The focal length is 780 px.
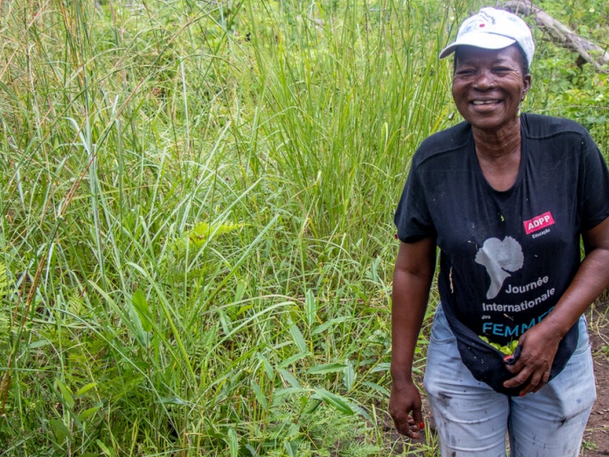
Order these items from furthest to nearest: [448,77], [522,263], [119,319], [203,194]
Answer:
1. [448,77]
2. [203,194]
3. [119,319]
4. [522,263]

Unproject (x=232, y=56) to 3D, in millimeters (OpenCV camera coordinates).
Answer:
(-422, -1010, 4616)

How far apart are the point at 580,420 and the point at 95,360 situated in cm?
178

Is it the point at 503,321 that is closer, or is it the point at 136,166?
the point at 503,321

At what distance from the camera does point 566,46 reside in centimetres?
738

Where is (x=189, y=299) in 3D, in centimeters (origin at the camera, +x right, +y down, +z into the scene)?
(-46, 29, 315)

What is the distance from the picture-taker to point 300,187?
4.14 metres

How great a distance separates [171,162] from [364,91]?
1.13m

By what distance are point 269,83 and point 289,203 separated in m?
0.72

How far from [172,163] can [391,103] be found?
124cm

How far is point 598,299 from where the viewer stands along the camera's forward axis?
496cm

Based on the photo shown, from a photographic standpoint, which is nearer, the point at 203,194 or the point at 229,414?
the point at 229,414

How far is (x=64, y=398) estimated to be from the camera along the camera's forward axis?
2.71m

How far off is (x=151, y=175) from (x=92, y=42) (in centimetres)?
71

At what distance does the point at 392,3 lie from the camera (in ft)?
14.4

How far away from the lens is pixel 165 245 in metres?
3.11

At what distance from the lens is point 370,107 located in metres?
4.26

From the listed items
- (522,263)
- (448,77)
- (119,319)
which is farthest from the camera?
(448,77)

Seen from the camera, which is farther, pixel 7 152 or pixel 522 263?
pixel 7 152

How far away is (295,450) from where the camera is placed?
9.35 feet

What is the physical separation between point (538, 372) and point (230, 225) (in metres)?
1.36

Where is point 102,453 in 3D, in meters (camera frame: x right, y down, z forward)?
(-0.71, 0.79, 2.77)

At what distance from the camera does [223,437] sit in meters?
2.91
